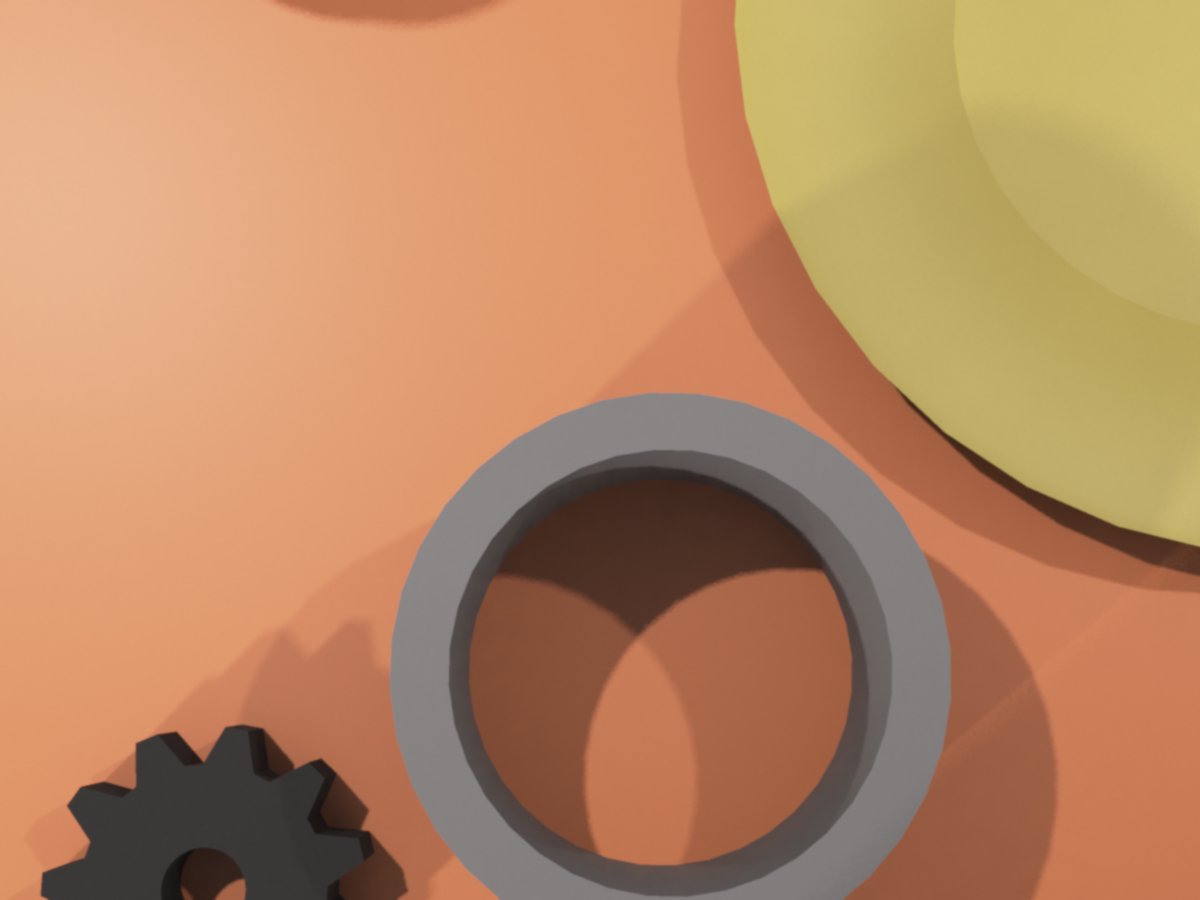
Work out how far the spot at pixel column 903, row 9 is from the camera's viewpoint.

Estimated at 35.6 centimeters.

How far apart are the spot at pixel column 446, row 602 and the spot at pixel column 1130, row 218 in real space, point to point?

About 16.1 centimeters.

Kindly provide the distance between the spot at pixel column 1077, row 90 and the spot at pixel column 903, row 9.

I get 3.9 centimeters.

Give me the range from the camera to the spot at pixel column 1077, row 90.

Its depth is about 35.9 centimeters.

Does the camera see the spot at pixel column 1130, row 218 from a shorter distance than the spot at pixel column 446, row 602? Yes or no?

No

Where along the depth axis is the spot at pixel column 742, row 448, counting from the camera?

It's 30.5 centimeters away.

How far away does the spot at pixel column 851, row 536 sit from the point where this was shot?

Maybe 30.3 centimeters.

